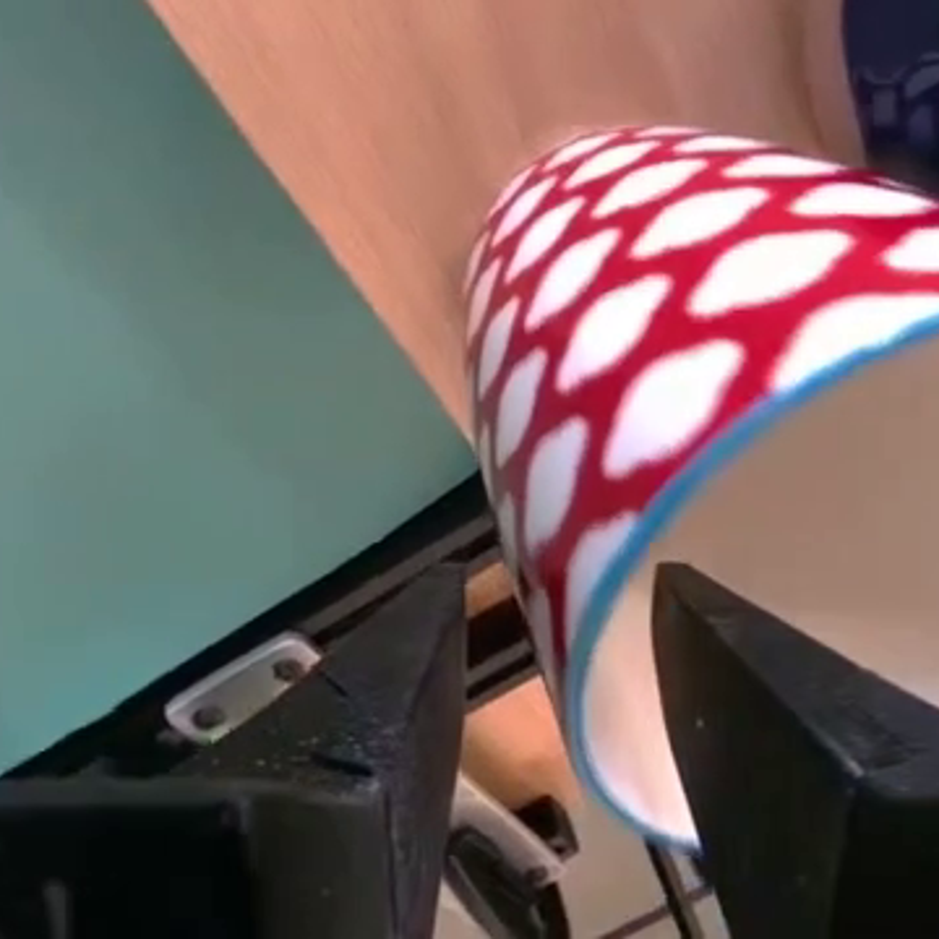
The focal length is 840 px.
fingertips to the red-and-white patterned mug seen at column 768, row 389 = 0.040 m
